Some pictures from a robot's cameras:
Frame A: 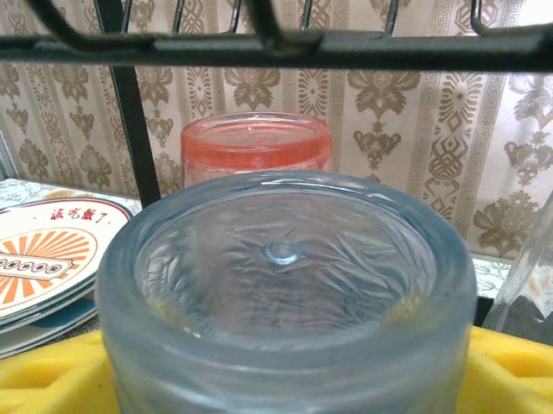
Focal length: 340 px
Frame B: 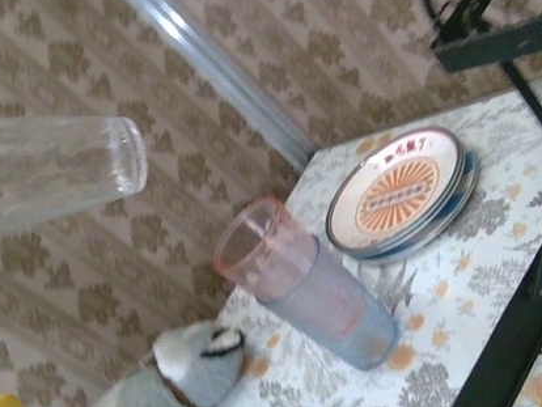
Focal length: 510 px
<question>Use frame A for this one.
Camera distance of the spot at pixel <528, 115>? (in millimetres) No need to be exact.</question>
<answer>297</answer>
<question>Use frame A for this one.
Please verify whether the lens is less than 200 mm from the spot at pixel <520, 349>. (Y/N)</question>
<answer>Y</answer>
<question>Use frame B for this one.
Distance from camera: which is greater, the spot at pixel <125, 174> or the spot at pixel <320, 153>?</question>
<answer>spot at pixel <320, 153></answer>
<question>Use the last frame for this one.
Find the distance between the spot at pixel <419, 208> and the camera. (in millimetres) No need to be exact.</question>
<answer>594</answer>
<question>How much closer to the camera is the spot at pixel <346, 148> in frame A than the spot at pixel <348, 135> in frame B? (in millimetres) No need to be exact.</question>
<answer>590</answer>
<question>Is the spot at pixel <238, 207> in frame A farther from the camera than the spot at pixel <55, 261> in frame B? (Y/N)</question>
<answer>N</answer>
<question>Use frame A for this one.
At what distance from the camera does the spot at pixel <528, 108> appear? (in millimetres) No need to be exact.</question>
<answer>295</answer>
